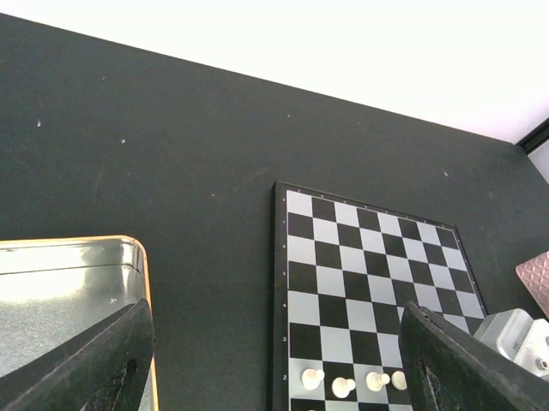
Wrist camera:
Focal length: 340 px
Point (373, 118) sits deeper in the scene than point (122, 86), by 6.9 inches.
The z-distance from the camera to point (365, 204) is 17.4 inches.
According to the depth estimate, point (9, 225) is 11.4 inches from the camera.
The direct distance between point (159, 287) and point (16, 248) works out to 4.4 inches.
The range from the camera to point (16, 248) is 9.4 inches.
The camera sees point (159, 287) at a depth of 12.0 inches.
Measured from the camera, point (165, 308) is 11.6 inches away.
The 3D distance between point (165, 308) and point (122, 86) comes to 11.9 inches.
